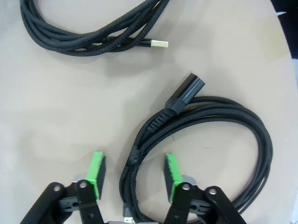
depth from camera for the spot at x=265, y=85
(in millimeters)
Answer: 136 mm
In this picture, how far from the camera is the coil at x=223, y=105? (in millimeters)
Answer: 131 mm
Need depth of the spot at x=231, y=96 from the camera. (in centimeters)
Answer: 13.8 cm
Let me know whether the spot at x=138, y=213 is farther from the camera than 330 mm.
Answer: No
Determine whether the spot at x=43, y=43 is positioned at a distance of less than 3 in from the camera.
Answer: No
